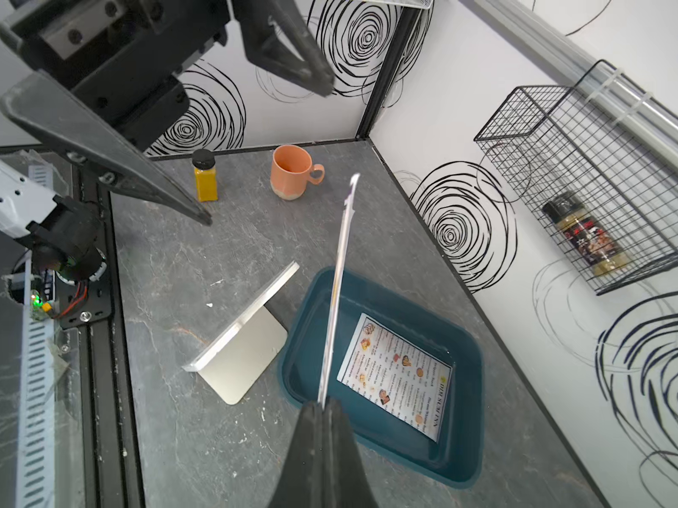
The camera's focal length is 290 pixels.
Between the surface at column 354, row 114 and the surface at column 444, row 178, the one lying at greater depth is the surface at column 354, row 114.
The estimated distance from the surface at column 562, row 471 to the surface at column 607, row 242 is 45.2 centimeters.
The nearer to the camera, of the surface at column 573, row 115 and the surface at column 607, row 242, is the surface at column 607, row 242.
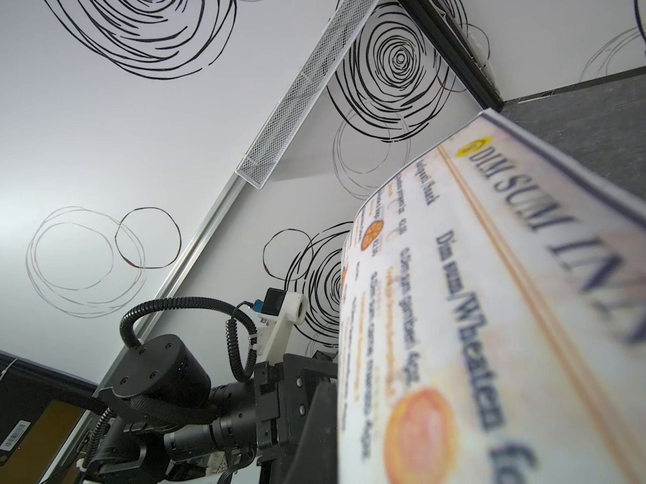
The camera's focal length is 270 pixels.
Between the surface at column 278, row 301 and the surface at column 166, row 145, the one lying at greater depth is the surface at column 166, row 145.
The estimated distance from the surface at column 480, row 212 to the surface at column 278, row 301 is 27.3 centimeters.
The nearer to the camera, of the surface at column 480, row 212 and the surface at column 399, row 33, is the surface at column 480, row 212.
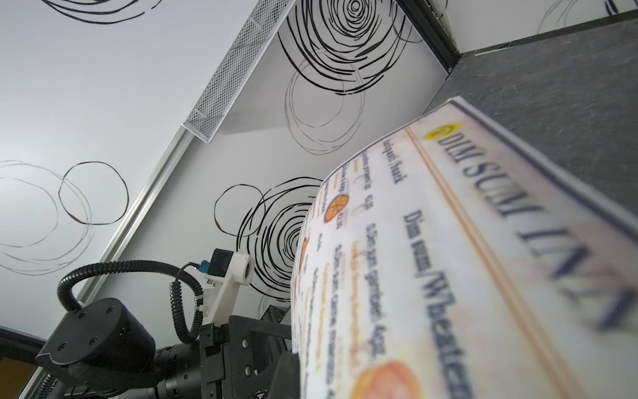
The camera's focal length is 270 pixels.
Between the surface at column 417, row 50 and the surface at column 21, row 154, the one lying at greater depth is the surface at column 417, row 50.
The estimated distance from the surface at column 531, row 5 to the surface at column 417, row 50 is 21.0 centimeters.
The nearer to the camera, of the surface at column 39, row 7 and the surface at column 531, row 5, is the surface at column 39, row 7.
